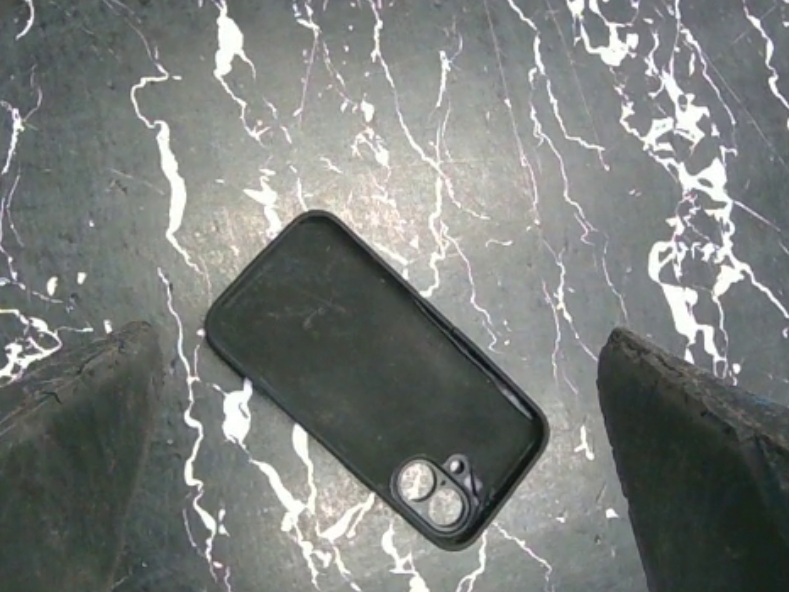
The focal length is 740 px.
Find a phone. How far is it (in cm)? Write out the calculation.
Pixel: (320, 323)
Opposite edges: (252, 263), (508, 494)
Size in pixels = sqrt((508 - 252)^2 + (494 - 263)^2) = 345 px
Real size ≈ 15.3 cm
Distance = focal length * real size / size in pixels = 740 * 15.3 / 345 = 32.8 cm
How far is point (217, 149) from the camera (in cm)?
31.8
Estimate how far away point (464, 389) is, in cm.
32.6
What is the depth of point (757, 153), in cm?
38.2
